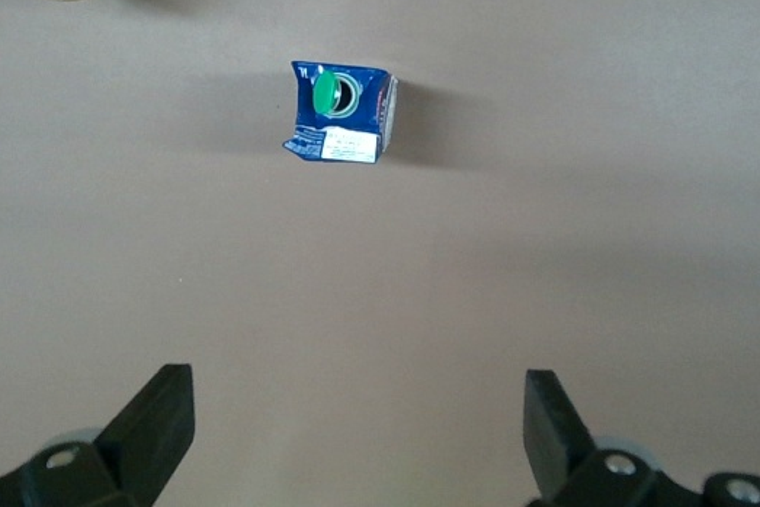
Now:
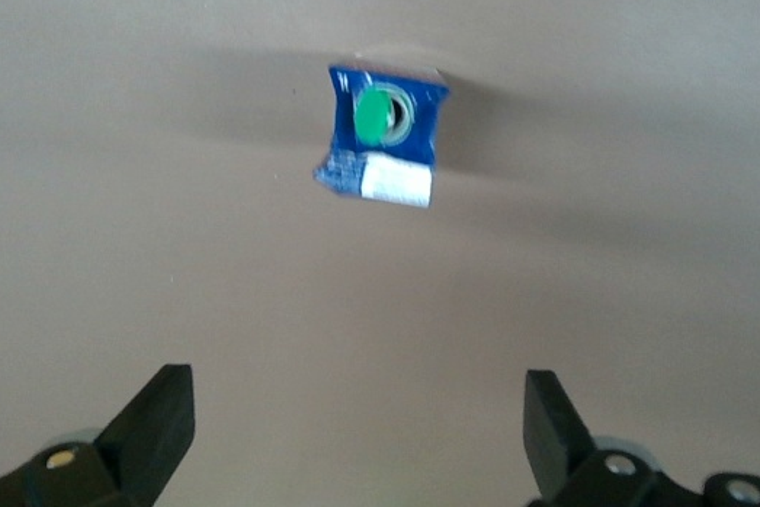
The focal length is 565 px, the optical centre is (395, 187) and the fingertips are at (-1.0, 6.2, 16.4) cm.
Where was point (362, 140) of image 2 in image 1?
[320, 115]
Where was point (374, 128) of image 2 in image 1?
[326, 103]
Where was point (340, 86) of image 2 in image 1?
[301, 74]
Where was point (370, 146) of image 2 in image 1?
[326, 121]
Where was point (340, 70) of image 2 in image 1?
[301, 64]
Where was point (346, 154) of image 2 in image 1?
[309, 130]
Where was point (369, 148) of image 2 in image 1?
[327, 124]
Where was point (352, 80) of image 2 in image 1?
[310, 71]
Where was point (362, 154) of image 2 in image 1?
[322, 129]
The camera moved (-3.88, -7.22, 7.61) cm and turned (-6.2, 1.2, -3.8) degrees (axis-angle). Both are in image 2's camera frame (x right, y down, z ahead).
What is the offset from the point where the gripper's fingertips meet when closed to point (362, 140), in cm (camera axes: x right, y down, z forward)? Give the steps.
In image 1: (320, 115)
Lens distortion: small
Corrected for the turn = (320, 115) rotated by (6.2, -1.2, 3.8) degrees = (313, 46)
Disparity in y = 46 - 140 = -94 px
Pixels from centre = 46 - 187 = -141 px
Depth = (focal length * move down - pixels from centre * move ahead) / disparity = (565 * (-7.22) - (-141) * 7.61) / (-94) = (-4079.3 - (-1073.01)) / (-94) = -3006.29 / (-94) = 32.0 cm
Right of the camera = (x - centre x) * depth / focal length = (362 - 395) * 32.0 / 565 = -1.9 cm
Down from the camera = (y - centre y) * depth / focal length = (140 - 187) * 32.0 / 565 = -2.7 cm
From the fingertips = (right, down, depth) - fingertips = (-1.9, -2.7, 32.0) - (-1.0, 6.2, 16.4) = (-0.9, -8.9, 15.6) cm
If I closed now, would that point be between the fingertips? no
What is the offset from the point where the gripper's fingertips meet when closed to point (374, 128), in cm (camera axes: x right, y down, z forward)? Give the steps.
In image 1: (326, 103)
Lens distortion: small
Corrected for the turn = (326, 103) rotated by (6.2, -1.2, 3.8) degrees = (320, 34)
Disparity in y = 34 - 128 = -94 px
Pixels from centre = 34 - 187 = -153 px
Depth = (focal length * move down - pixels from centre * move ahead) / disparity = (565 * (-7.22) - (-153) * 7.61) / (-94) = (-4079.3 - (-1164.33)) / (-94) = -2914.97 / (-94) = 31.0 cm
Right of the camera = (x - centre x) * depth / focal length = (374 - 395) * 31.0 / 565 = -1.2 cm
Down from the camera = (y - centre y) * depth / focal length = (128 - 187) * 31.0 / 565 = -3.2 cm
From the fingertips = (right, down, depth) - fingertips = (-1.2, -3.2, 31.0) - (-1.0, 6.2, 16.4) = (-0.2, -9.4, 14.6) cm
If I closed now, would that point be between the fingertips? no
